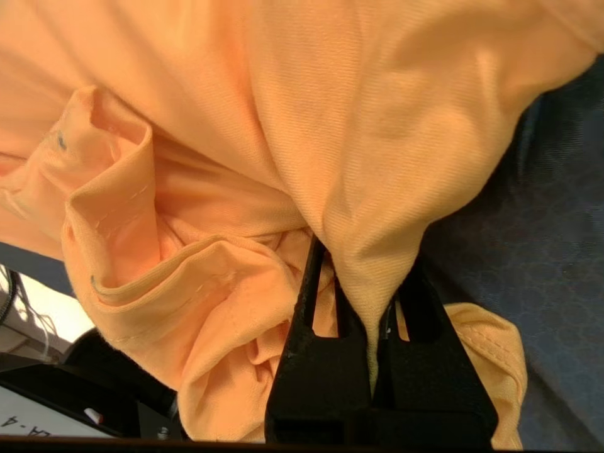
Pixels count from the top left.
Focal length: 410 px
In this photo, of the spot at pixel (238,395) and the spot at pixel (526,197), the one closer to the camera is the spot at pixel (526,197).
In this photo, of the spot at pixel (194,231) and the spot at pixel (64,410), the one closer to the camera is the spot at pixel (194,231).
In this photo, of the spot at pixel (163,158) and the spot at pixel (260,157), the one closer to the camera is the spot at pixel (260,157).
Along the camera's viewing axis, the spot at pixel (503,240) is 12.0 cm out.
The straight-line distance between the spot at pixel (163,158) and the spot at pixel (260,157) is 4.5 cm.
The spot at pixel (64,410) lies at a distance from the spot at pixel (238,395) of about 37.0 cm.
As the crow flies, the spot at pixel (194,231) to the spot at pixel (503,240) is 10.3 cm.
